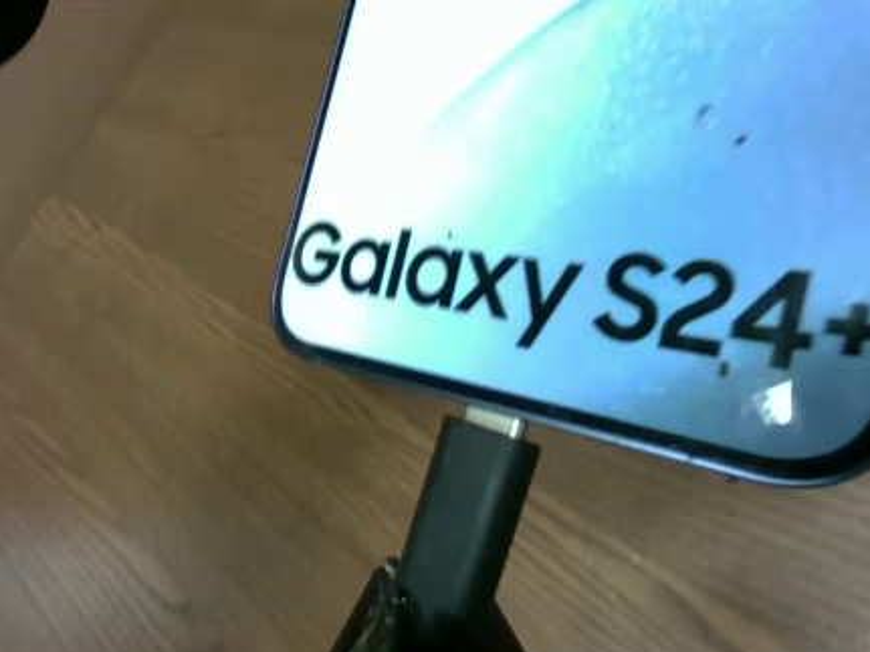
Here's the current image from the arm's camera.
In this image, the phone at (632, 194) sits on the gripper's right.
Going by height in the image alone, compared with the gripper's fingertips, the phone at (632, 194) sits higher.
